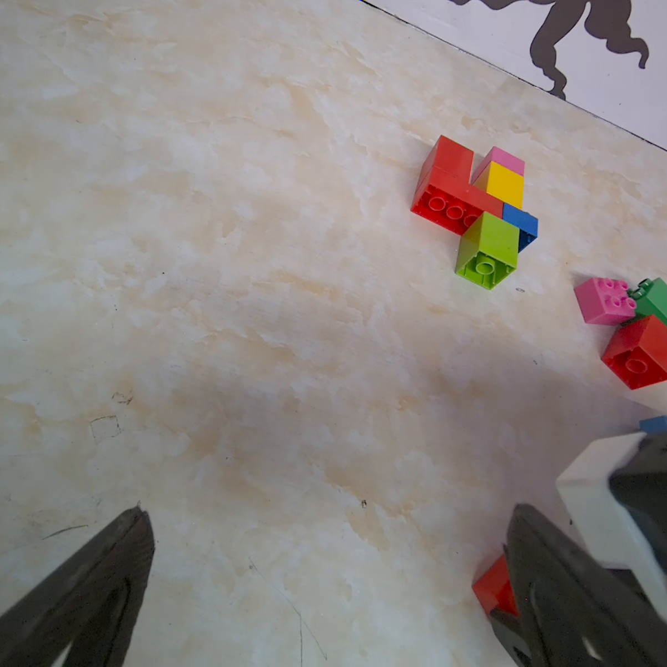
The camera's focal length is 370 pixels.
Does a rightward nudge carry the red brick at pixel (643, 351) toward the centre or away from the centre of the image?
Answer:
away from the centre
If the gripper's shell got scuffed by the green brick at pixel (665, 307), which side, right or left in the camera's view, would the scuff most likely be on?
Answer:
right
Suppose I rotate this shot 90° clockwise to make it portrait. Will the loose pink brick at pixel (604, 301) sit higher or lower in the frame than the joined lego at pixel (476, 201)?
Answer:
lower
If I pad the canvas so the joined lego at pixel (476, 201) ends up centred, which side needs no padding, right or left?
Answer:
left
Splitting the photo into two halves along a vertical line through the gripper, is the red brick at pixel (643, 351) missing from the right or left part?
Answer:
left
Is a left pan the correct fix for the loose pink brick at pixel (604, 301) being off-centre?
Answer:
no
